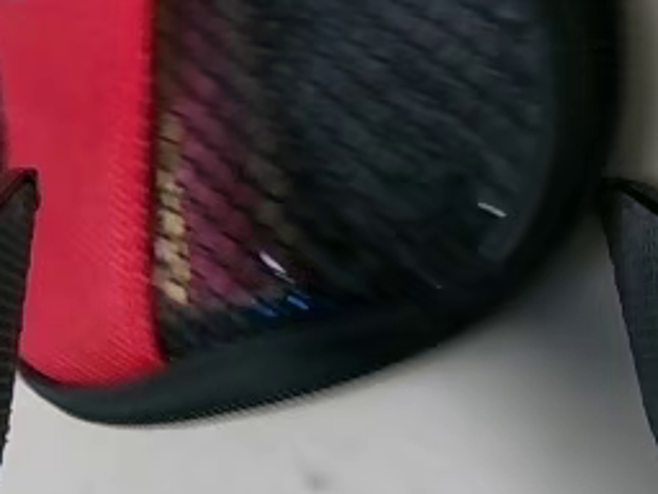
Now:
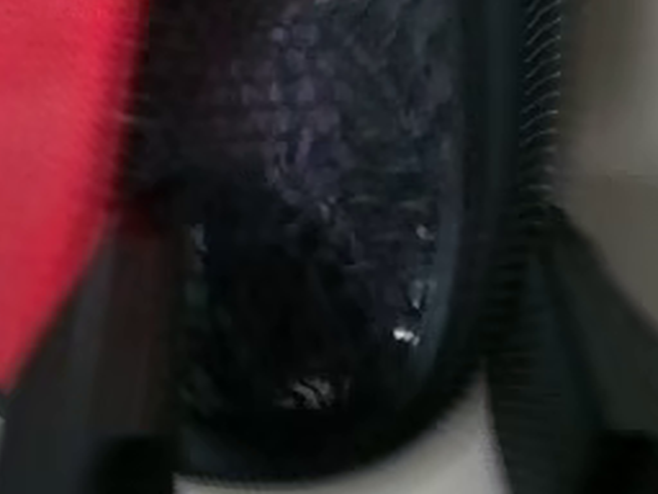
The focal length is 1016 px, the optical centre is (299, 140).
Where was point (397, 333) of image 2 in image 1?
moved
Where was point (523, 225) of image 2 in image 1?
moved
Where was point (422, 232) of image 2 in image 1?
moved
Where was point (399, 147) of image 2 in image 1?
moved
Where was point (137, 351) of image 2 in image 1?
on the gripper
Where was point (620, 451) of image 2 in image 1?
on the gripper
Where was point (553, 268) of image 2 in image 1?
on the gripper
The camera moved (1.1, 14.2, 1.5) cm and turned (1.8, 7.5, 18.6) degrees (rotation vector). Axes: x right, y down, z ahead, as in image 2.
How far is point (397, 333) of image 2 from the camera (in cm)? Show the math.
Same point in image 1: it moved, so can't triangulate
Depth ≈ 11.8 cm
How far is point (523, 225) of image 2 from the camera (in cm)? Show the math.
Same point in image 1: it moved, so can't triangulate
Depth ≈ 11.3 cm
